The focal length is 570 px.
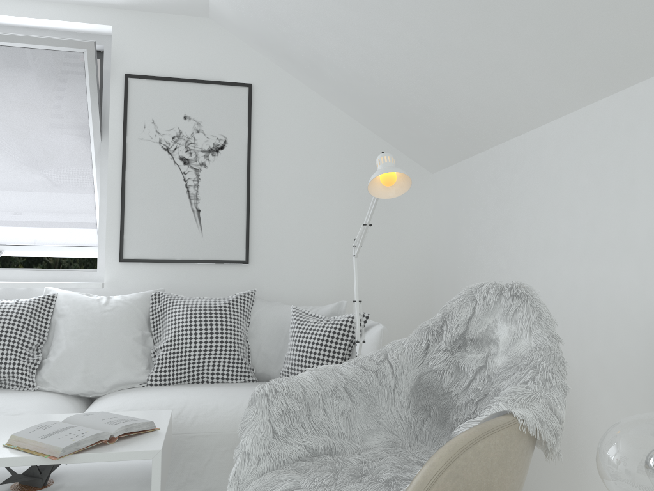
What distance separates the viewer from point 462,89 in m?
2.50

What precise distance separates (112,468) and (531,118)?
207 cm

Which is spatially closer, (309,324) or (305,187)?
(309,324)

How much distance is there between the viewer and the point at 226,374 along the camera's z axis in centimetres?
267

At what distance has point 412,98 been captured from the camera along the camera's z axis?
9.33 feet

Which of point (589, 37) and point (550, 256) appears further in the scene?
point (550, 256)

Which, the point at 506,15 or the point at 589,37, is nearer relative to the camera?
the point at 589,37

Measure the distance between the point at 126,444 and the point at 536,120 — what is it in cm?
198

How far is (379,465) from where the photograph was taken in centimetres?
146

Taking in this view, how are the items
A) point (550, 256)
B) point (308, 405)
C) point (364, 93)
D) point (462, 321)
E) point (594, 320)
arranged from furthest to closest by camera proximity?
1. point (364, 93)
2. point (550, 256)
3. point (594, 320)
4. point (462, 321)
5. point (308, 405)

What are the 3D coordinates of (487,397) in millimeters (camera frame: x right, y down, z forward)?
(437, 414, 1541)

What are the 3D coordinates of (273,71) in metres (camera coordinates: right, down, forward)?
(-0.33, -1.04, 3.41)

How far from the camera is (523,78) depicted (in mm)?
2190

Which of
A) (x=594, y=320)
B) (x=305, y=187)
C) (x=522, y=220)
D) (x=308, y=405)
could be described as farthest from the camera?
(x=305, y=187)

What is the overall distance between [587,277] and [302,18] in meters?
1.75

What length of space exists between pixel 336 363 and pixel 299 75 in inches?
70.1

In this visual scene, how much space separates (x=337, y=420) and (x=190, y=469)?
33.4 inches

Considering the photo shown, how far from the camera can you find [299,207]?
11.2 feet

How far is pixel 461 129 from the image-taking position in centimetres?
284

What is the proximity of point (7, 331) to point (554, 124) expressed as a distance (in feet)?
8.39

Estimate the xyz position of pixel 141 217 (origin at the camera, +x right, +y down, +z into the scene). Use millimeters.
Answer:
(-1052, -158, 3211)

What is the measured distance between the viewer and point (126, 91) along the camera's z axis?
3220 millimetres

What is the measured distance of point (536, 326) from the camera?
1.55 metres
